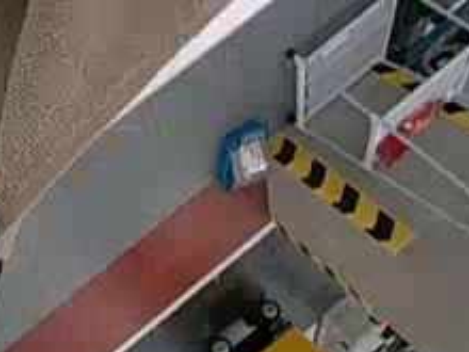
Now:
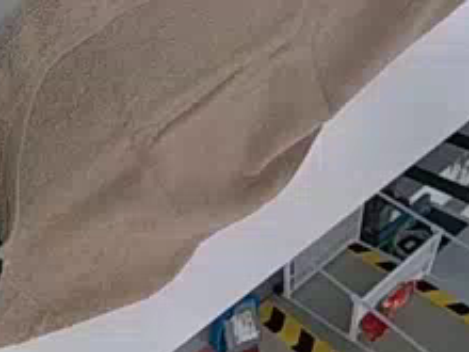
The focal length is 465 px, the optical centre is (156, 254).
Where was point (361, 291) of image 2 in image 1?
[381, 110]
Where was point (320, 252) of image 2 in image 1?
[340, 74]
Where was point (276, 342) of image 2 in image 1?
[285, 175]
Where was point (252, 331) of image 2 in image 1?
[261, 164]
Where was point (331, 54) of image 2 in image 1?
out of view
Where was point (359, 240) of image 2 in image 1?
[384, 58]
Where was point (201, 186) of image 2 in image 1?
out of view
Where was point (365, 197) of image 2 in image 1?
out of view
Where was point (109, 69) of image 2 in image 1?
out of view
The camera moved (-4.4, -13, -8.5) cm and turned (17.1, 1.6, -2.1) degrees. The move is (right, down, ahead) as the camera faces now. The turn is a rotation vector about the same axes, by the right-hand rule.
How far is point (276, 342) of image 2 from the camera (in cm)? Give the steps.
Same point in image 1: (285, 175)
Lens distortion: small
Corrected for the turn = (285, 175) rotated by (-17.1, -1.6, 2.1) degrees = (271, 319)
Shift in y = 319 - 342 = -23 px
Pixels from centre = 319 - 254 = 65 px
Depth = (focal length * move down - pixels from centre * move ahead) / shift = (465 * (-13) - 65 * (-8.5)) / (-23) = (-6045 - (-552.5)) / (-23) = -5492.5 / (-23) = 238.8 cm
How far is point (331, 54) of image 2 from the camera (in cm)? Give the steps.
Same point in image 1: out of view, so can't triangulate
Depth ≈ 42.9 cm
